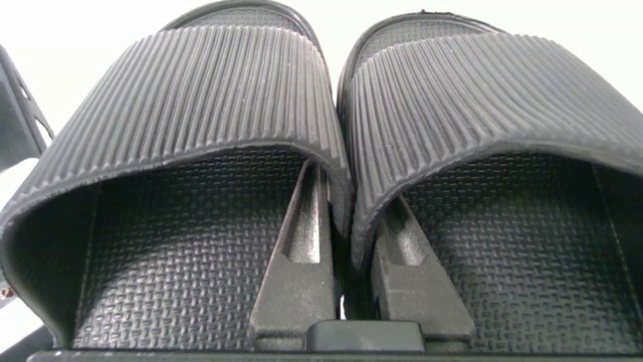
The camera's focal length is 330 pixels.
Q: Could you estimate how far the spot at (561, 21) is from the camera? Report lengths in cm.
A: 28.0 cm, roughly.
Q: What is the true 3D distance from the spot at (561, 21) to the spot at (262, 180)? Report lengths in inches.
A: The distance is about 12.4 in.
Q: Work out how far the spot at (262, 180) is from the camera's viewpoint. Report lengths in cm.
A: I'd say 11.1 cm.
